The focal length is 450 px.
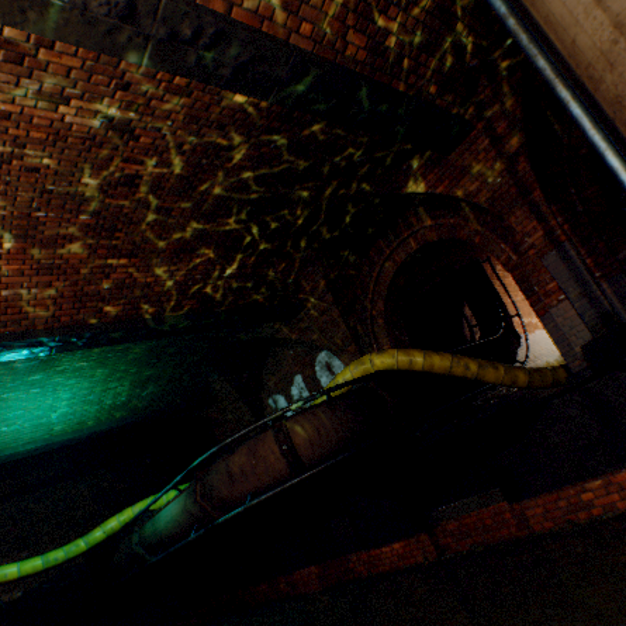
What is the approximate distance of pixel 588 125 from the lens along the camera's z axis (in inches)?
116

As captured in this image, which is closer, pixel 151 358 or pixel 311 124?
pixel 311 124

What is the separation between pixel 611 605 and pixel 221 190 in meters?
7.30

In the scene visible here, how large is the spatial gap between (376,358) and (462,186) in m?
3.33

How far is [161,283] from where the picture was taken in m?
7.58

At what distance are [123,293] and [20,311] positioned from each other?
129 centimetres

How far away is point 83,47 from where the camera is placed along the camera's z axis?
3796mm

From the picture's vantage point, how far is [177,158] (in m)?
5.64

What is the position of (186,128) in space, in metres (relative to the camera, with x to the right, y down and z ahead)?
(-1.30, -1.92, 5.20)

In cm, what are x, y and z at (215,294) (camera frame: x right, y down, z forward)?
(-170, -28, 850)

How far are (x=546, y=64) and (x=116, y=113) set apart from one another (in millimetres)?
3819

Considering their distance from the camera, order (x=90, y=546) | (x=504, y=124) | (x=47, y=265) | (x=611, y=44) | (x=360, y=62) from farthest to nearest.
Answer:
1. (x=90, y=546)
2. (x=504, y=124)
3. (x=47, y=265)
4. (x=360, y=62)
5. (x=611, y=44)

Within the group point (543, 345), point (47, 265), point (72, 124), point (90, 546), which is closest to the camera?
point (72, 124)

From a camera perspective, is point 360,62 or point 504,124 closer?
point 360,62

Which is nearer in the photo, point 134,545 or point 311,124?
point 311,124

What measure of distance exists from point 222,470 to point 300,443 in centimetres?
148

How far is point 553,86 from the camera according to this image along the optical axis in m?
3.10

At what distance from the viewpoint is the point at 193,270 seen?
25.4ft

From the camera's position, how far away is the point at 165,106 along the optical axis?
189 inches

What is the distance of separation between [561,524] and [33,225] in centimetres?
735

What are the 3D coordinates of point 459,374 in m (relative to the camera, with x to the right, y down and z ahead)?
(2.70, 1.16, 7.91)

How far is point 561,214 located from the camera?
686cm

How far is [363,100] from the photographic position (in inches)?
213
